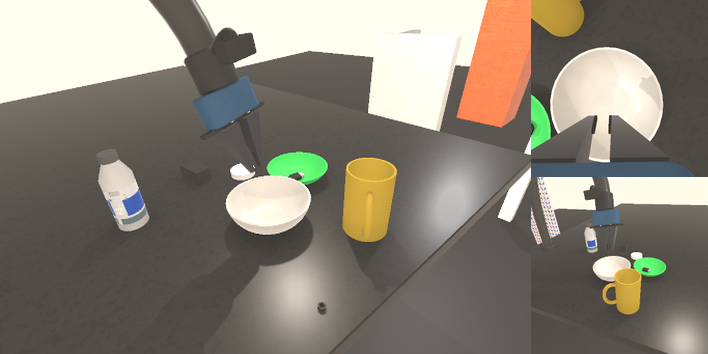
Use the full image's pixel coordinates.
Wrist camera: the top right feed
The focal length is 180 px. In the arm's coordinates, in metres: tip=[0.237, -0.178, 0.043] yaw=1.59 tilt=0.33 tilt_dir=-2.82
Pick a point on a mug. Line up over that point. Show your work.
Mug: pixel (549, 2)
Going straight down, the gripper lands at: (613, 109)
Gap right in the image: about -0.060 m
Gap up in the image: about 0.122 m
Image right, in the arm's axes = (cos(yaw), sin(yaw)) = (cos(1.59), sin(1.59)) = (-0.019, 1.000)
Image up, in the arm's axes = (-sin(yaw), cos(yaw)) = (-1.000, -0.019)
Move = gap right * image right + gap up * image up = -0.060 * (-0.019, 1.000) + 0.122 * (-1.000, -0.019) = (-0.121, -0.062) m
New position = tip + move = (0.237, -0.178) + (-0.121, -0.062) = (0.116, -0.240) m
Length of the move = sqrt((-0.121)^2 + (-0.062)^2) = 0.136 m
Already lined up (within 0.02 m)? 0.136 >= 0.02, so no
